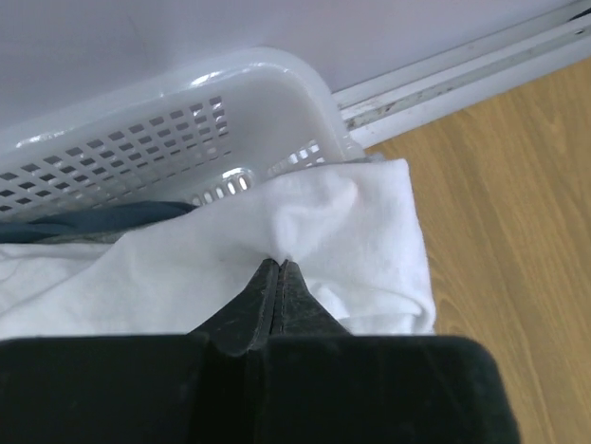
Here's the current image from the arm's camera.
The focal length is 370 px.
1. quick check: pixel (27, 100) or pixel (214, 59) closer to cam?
pixel (27, 100)
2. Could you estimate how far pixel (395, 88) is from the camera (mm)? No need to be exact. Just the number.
315
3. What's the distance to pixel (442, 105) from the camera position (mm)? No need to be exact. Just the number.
317
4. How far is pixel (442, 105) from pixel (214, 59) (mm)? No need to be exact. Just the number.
218
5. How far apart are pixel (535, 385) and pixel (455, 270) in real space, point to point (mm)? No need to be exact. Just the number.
135
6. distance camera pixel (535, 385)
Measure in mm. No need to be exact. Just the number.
331
